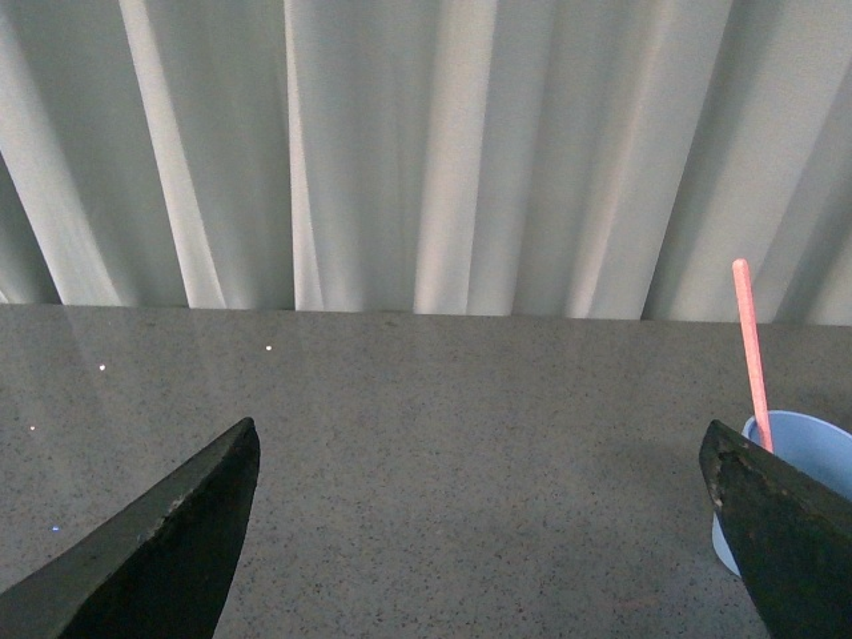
<question>How would the gripper need to translate, in its own coordinates, for its tips to touch the blue cup?
a: left 25.2 cm / up 17.6 cm / forward 18.9 cm b: right 25.2 cm / down 17.6 cm / forward 18.9 cm c: right 25.2 cm / up 17.6 cm / forward 18.9 cm d: left 25.2 cm / down 17.6 cm / forward 18.9 cm</question>
<answer>b</answer>
